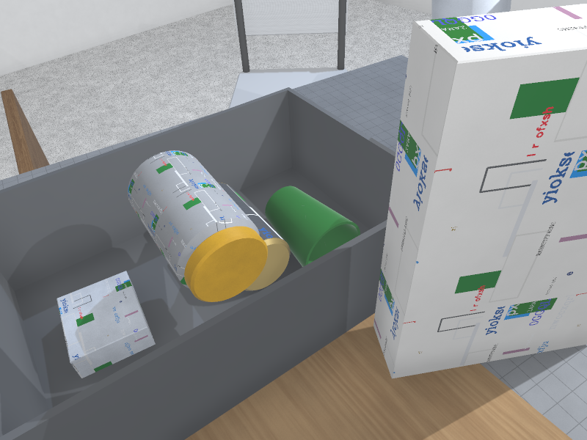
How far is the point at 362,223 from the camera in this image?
21.23 inches

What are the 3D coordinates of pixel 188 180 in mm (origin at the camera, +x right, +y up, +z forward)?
(-90, 34, 383)

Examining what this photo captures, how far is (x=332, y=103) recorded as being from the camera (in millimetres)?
772

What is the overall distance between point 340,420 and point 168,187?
0.790ft

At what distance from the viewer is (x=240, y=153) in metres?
0.565

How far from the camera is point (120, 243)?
0.533 meters

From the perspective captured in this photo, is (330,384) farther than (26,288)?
No

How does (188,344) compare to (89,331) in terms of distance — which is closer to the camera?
(188,344)

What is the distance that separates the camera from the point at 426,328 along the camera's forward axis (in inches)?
13.63

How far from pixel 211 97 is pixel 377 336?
2.438 m

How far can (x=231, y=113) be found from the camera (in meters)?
0.525

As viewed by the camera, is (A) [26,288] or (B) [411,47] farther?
(A) [26,288]

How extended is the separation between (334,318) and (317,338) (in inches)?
0.93

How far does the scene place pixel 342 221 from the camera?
442 mm

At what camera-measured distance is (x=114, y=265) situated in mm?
508

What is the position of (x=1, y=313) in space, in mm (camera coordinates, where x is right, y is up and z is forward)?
(-253, -81, 387)

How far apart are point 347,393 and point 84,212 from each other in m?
0.330
